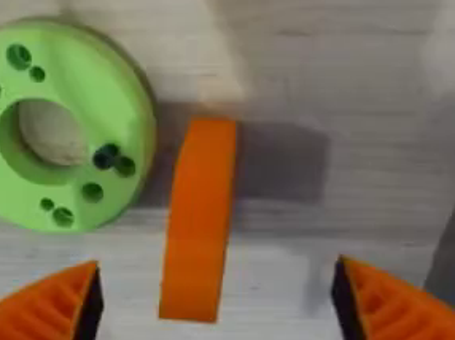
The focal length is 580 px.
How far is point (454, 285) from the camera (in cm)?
27.8
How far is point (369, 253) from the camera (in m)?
0.27
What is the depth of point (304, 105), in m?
0.24
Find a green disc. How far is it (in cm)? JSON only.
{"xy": [40, 61], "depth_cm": 22.0}
